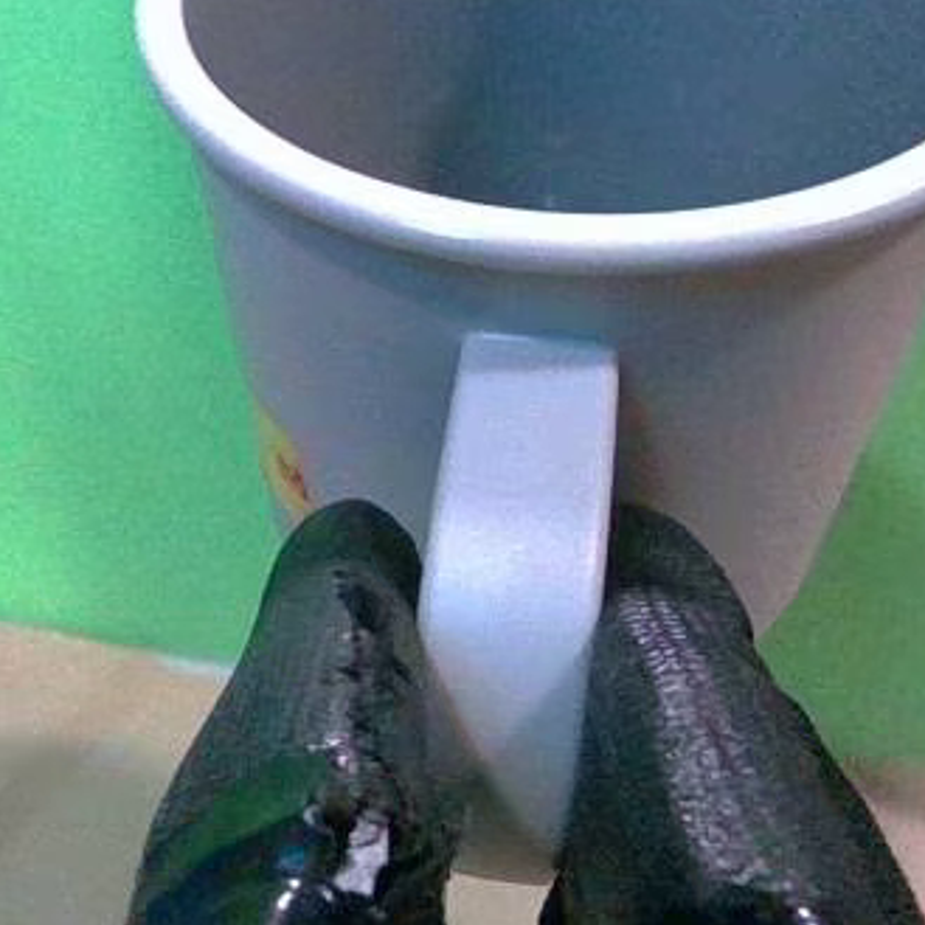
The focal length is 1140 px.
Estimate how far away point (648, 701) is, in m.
0.065
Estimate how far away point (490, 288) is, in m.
0.081
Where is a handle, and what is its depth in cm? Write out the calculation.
Pixel: (513, 549)
Edges: (486, 774), (546, 339)
Apparent span = sqrt((546 - 486)**2 + (774 - 339)**2) = 439 px
True span ~ 3.1 cm
Depth = focal length * true span / apparent span = 1140 * 3.1 / 439 = 8.1 cm
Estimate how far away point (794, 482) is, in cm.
10.6
